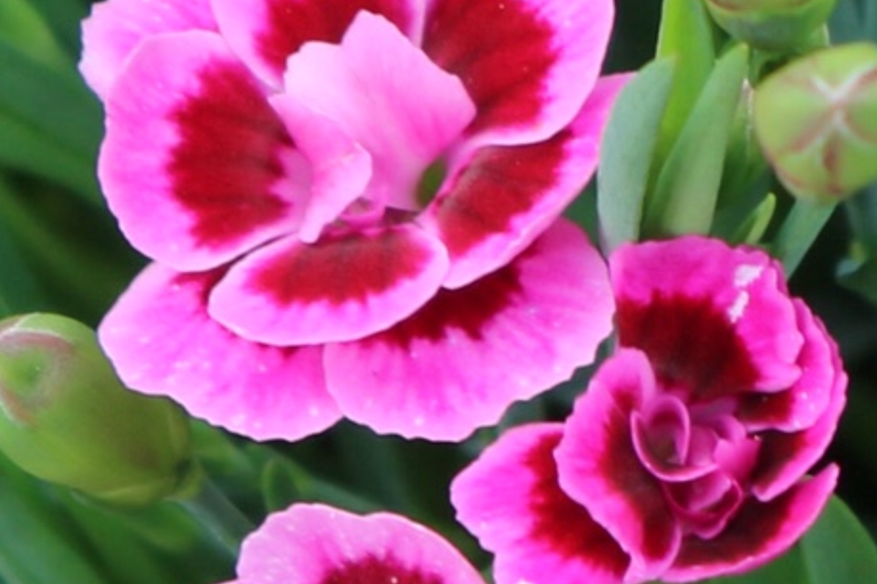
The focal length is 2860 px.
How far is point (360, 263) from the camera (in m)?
0.197
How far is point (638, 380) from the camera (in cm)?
19.1
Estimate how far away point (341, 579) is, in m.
0.200
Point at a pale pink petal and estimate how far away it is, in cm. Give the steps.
Position in the image: (479, 345)
Edges: (345, 410), (606, 276)
Apparent size = √((606 − 345)² + (410 − 276)²) = 293 px
Physical size ≈ 2.0 cm
Distance from the camera = focal length × physical size / apparent size = 2860 × 2.0 / 293 = 19.5 cm
